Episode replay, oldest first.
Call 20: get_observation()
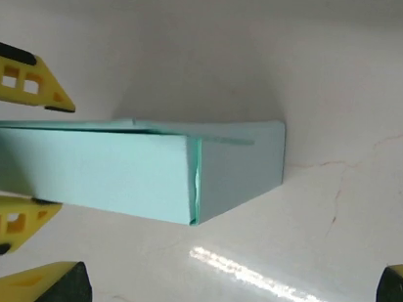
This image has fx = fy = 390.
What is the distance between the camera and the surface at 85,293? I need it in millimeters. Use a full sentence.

Relative to the camera, the surface at 85,293 sits at a depth of 95 millimeters.

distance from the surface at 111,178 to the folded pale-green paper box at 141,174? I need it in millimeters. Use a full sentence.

A straight line from the surface at 111,178 to the folded pale-green paper box at 141,174 would be 18 millimeters long.

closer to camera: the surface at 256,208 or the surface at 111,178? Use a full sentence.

Of the surface at 256,208 and the surface at 111,178, the camera is closer to the surface at 111,178.

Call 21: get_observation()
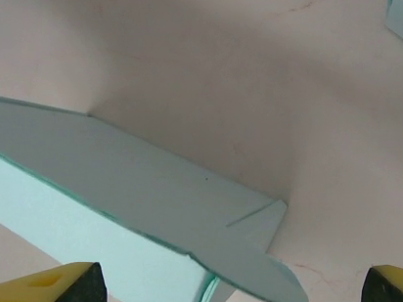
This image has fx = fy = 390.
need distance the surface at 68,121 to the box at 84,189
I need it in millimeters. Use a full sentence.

The Euclidean distance from the surface at 68,121 to the box at 84,189 measures 118 millimeters.

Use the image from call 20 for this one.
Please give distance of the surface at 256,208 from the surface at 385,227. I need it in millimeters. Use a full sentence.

From the surface at 256,208 to the surface at 385,227 it is 81 millimeters.

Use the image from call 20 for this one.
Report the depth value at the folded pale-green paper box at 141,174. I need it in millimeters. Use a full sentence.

Seen from the camera, the folded pale-green paper box at 141,174 lies at a depth of 173 millimeters.

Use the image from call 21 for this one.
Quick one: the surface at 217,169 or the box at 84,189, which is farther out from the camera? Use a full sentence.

Of the two, the box at 84,189 and the surface at 217,169, the farther is the surface at 217,169.

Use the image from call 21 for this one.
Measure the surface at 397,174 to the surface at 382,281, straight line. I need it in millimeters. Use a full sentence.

The surface at 382,281 lies at a distance from the surface at 397,174 of about 142 millimeters.

